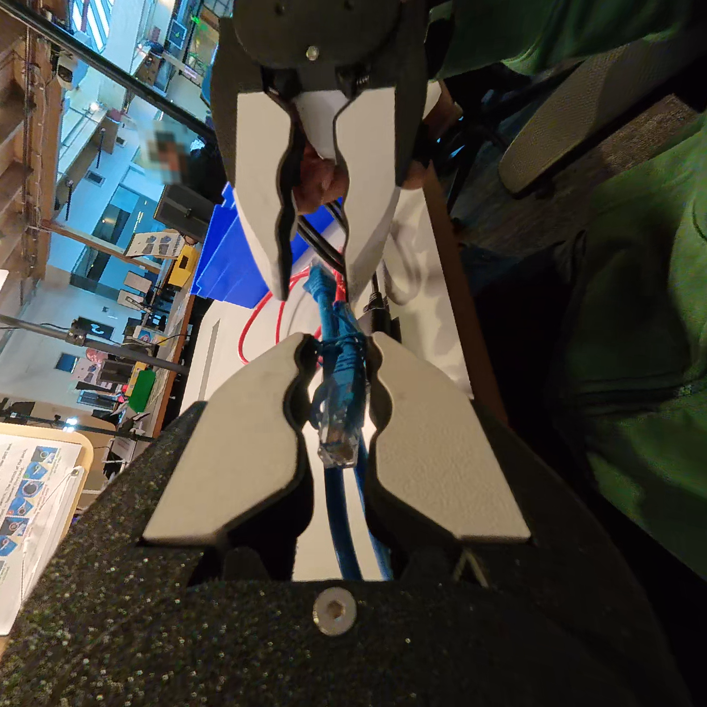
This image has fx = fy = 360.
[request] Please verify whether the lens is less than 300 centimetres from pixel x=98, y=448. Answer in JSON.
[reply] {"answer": true}
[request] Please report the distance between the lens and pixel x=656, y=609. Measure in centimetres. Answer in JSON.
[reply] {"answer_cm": 23.6}
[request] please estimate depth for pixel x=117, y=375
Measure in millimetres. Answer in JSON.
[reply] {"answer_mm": 3628}
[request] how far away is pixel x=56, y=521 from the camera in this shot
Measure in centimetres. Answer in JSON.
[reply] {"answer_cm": 55.2}
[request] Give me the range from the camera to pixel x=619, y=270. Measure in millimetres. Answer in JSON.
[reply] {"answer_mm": 261}
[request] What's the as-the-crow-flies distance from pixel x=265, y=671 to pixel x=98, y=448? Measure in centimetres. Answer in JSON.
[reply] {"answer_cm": 246.2}
